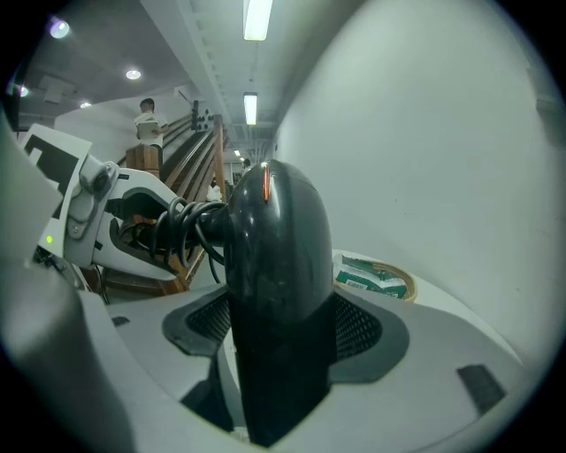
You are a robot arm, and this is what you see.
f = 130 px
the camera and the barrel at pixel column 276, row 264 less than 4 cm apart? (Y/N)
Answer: N
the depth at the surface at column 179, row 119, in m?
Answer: 2.677 m
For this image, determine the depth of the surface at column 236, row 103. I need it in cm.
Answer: 210.2 cm
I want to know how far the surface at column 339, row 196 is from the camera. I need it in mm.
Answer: 847 mm
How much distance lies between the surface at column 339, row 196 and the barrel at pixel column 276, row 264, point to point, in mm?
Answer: 877 mm
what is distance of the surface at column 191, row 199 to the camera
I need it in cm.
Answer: 133.4 cm
